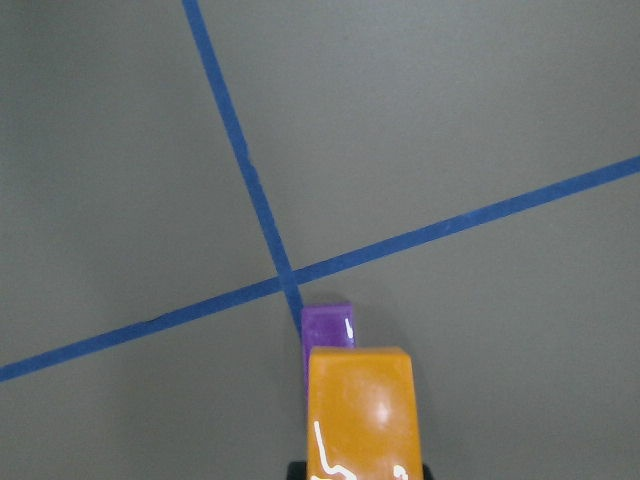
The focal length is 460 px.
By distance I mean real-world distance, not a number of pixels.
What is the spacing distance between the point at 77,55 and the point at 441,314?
0.987ft

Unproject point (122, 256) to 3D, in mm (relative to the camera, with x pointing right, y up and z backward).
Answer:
(-134, -12, -312)

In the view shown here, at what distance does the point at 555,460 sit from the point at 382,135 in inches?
9.16

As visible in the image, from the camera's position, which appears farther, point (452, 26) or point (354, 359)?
point (452, 26)

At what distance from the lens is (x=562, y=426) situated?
0.947 feet

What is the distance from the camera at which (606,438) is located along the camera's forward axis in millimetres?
287

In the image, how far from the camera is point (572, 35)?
0.291 m

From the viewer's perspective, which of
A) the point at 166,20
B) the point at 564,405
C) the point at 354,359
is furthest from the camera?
the point at 166,20

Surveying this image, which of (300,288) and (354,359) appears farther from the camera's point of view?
(300,288)

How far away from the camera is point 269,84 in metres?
0.306

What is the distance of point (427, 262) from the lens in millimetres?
297

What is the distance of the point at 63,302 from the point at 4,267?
4.9cm

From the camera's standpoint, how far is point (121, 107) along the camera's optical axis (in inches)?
12.35

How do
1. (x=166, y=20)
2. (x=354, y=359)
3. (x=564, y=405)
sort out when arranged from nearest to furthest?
(x=354, y=359), (x=564, y=405), (x=166, y=20)

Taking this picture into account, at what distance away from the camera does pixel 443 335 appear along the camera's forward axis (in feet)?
0.968

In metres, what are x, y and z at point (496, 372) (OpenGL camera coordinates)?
(0.111, -0.085, -0.292)

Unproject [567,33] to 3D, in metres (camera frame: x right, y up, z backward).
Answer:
(0.155, 0.130, -0.291)

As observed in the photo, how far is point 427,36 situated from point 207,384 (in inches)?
10.60

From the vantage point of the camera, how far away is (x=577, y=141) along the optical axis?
11.42 inches

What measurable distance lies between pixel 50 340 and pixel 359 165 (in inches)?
9.50

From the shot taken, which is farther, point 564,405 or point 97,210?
point 97,210

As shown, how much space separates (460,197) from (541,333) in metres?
0.099

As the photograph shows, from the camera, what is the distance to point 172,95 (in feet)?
1.021
